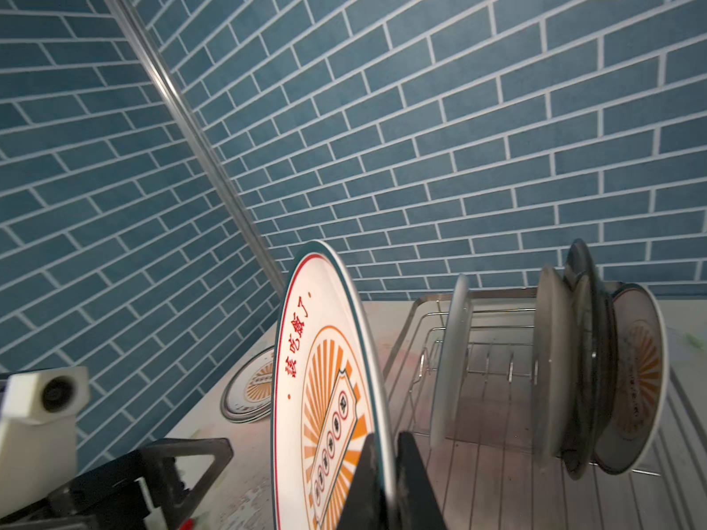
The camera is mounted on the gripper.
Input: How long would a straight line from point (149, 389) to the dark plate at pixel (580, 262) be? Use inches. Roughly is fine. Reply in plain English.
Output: Straight-line distance, point (149, 389) to the dark plate at pixel (580, 262): 34 in.
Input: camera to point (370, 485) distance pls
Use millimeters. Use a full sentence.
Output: The distance between the lens and point (370, 485) is 69 mm.
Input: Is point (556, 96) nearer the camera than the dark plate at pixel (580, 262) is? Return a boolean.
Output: False
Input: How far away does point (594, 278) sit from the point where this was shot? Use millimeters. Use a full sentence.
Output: The camera sees point (594, 278) at a depth of 225 mm.
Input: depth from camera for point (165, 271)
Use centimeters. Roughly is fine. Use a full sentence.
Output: The range from the camera to point (165, 271) is 77 cm.
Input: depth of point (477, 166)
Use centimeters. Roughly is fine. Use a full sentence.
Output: From the viewpoint of this photo, point (477, 166) is 52 cm away.
